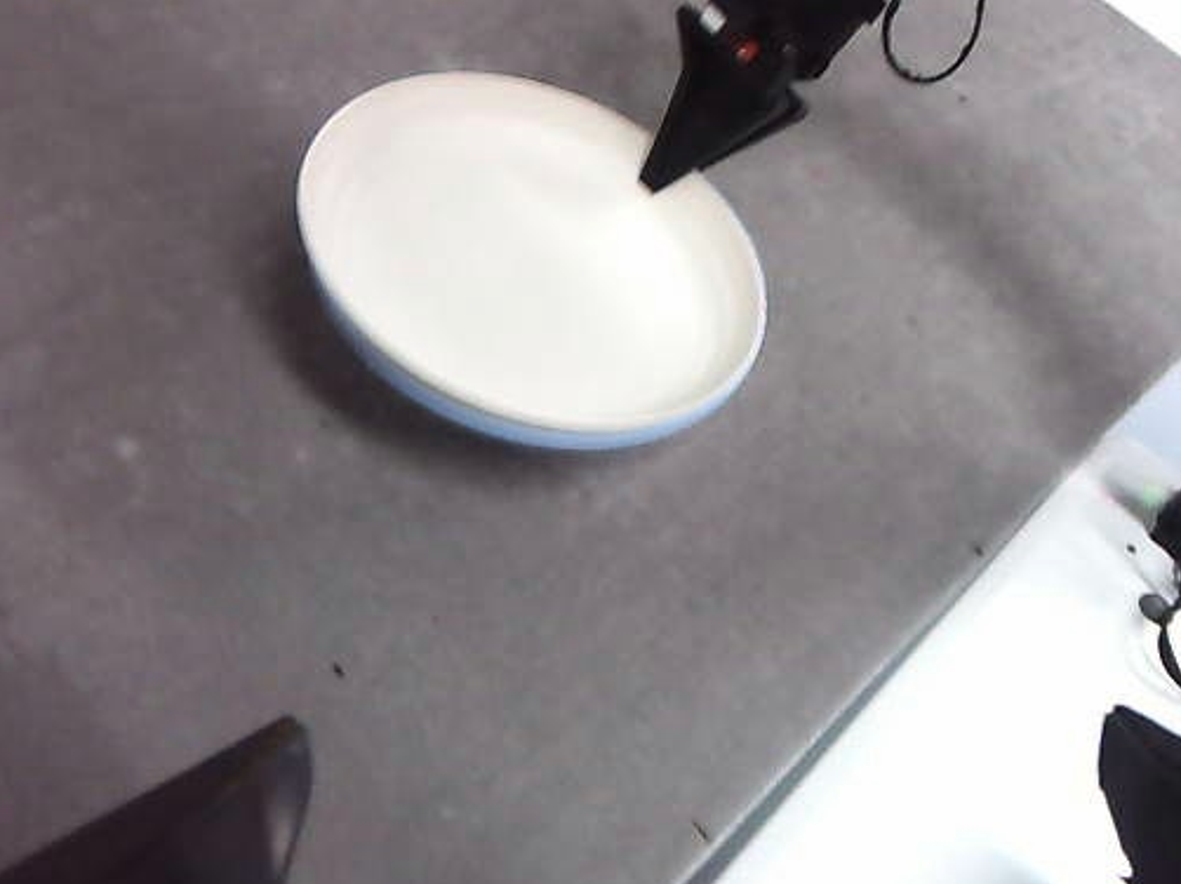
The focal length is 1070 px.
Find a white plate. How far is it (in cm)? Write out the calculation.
Pixel: (558, 306)
Endpoints: (307, 153), (747, 373)
Apparent size = sqrt((747 - 307)**2 + (373 - 153)**2) = 492 px
True size ~ 22.9 cm
Depth = focal length * true size / apparent size = 1070 * 22.9 / 492 = 49.8 cm
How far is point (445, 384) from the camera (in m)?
0.462
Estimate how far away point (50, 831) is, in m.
0.367
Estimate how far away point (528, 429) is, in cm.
47.3
